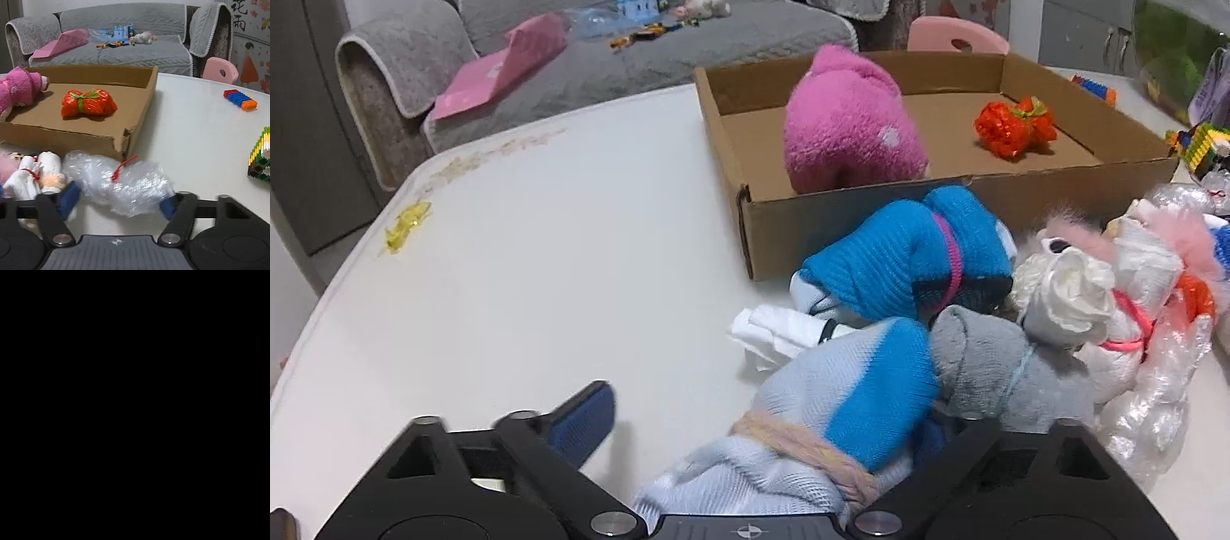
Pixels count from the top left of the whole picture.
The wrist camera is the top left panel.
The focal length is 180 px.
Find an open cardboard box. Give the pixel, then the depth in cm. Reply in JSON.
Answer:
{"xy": [68, 135], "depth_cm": 13.8}

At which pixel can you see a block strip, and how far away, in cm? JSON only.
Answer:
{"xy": [239, 99], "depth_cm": 27.6}

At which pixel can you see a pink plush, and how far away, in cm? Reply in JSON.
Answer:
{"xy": [4, 96], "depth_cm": 20.5}

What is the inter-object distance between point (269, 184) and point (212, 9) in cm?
95.3

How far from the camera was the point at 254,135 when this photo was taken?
209 millimetres

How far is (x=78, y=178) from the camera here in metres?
0.117

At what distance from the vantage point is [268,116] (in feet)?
0.831

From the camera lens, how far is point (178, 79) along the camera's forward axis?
0.365 m

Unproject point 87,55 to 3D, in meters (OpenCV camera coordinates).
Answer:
(-0.277, -0.488, 1.024)

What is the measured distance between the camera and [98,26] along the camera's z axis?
53.62 inches

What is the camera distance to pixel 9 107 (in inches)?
8.62

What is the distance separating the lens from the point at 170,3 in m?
1.199

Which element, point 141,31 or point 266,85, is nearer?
point 266,85

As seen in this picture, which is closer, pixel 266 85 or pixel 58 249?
pixel 58 249

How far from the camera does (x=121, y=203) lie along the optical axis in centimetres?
10.2

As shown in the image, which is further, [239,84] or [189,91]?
[239,84]

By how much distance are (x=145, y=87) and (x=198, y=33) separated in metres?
0.806

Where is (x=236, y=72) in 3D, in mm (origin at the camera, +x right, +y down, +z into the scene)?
(358, -219, 544)

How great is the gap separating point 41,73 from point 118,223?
13.06 inches

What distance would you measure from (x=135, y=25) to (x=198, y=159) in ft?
4.812
